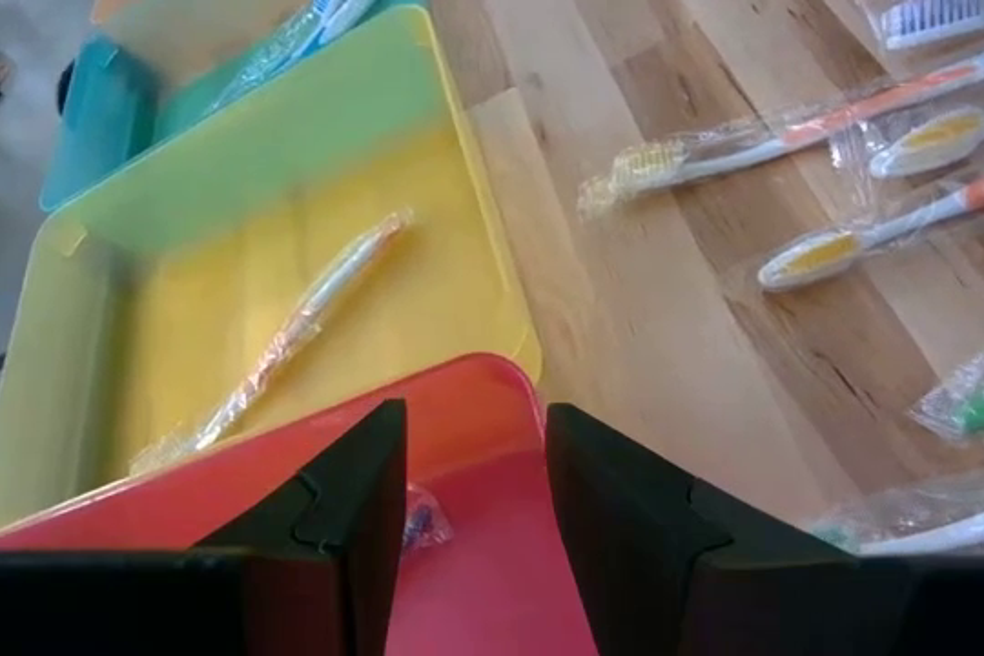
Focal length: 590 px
Horizontally, the yellow tray at (177,261) is offset from the gripper to the left.
In the left-right direction, the toothbrush at (946,139) is displaced from the claw by 16.1cm right.
The axial distance from the jaws to the toothbrush at (946,139) is 11.0cm.
The end-effector-frame vertical offset from the gripper line to the toothbrush at (946,139) comes out to 5.0cm up.
